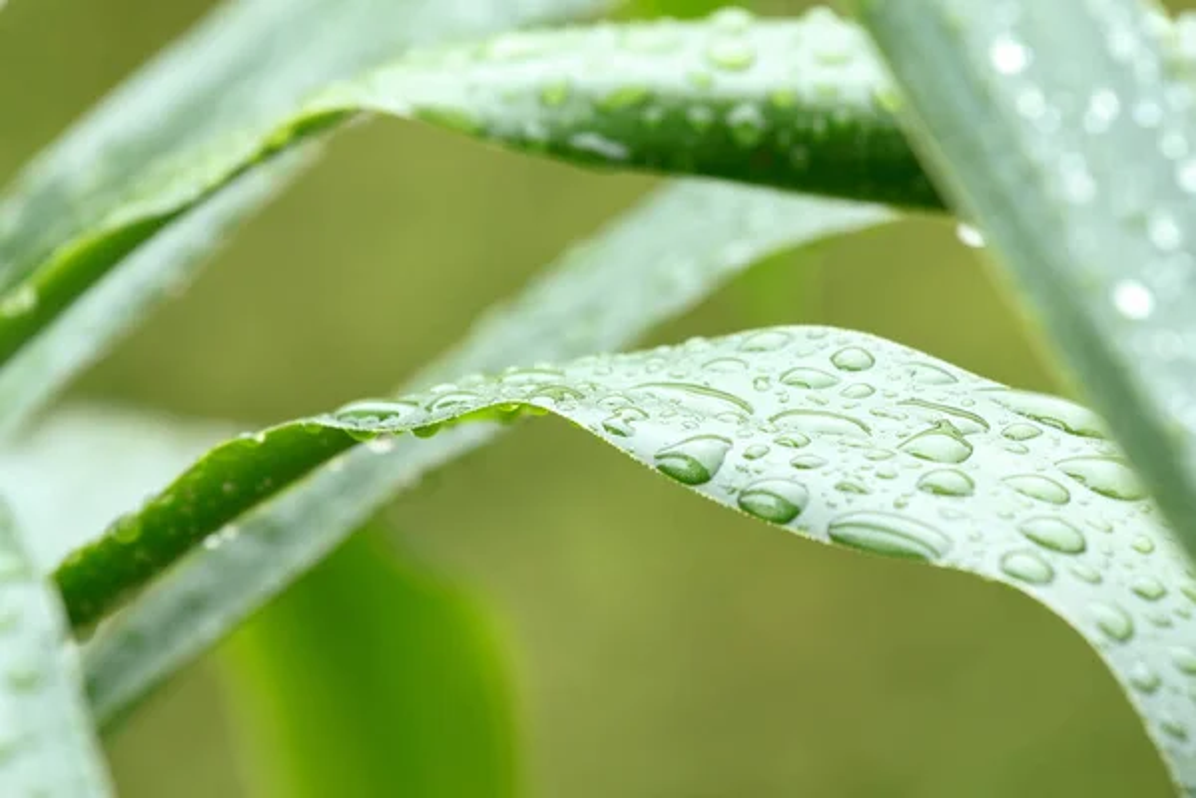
Which is the far one, the small water bead seen at 890,535 or the overlapping leaf blade seen at 523,328?
overlapping leaf blade
